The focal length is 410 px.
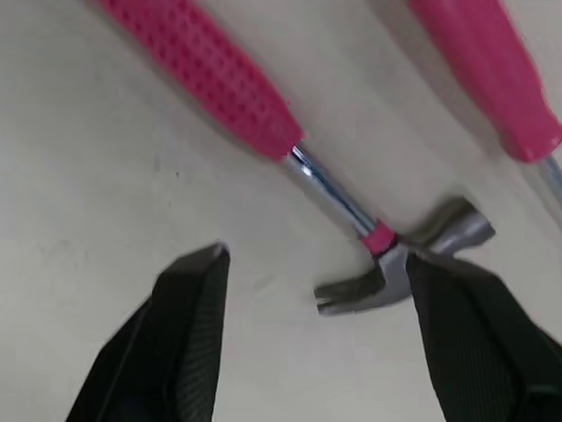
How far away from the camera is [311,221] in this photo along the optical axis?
15.8cm

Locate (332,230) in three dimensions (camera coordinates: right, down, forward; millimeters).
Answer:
(20, 8, 160)

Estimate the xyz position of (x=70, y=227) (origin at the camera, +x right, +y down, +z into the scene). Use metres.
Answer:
(-0.079, 0.006, 0.156)

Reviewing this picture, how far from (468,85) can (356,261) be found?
0.249ft

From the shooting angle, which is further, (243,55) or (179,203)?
(179,203)

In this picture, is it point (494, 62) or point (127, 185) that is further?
point (127, 185)

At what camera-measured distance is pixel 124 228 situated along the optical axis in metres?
0.16

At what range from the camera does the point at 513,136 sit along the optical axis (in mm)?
139

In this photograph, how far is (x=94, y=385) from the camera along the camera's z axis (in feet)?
0.20

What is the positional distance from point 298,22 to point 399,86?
0.04 m

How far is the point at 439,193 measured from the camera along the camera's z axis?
156 millimetres

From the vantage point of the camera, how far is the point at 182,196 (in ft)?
0.50

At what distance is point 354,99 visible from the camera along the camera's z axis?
0.14 meters

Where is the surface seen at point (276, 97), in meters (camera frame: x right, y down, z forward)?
(-0.002, -0.035, 0.131)

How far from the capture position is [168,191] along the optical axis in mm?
152

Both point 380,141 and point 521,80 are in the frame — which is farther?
point 380,141

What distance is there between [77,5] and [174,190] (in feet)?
0.21

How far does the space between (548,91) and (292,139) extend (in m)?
0.09

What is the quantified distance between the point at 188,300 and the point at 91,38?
0.330 ft

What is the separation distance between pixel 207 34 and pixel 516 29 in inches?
3.57

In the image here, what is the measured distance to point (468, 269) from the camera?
0.261 feet
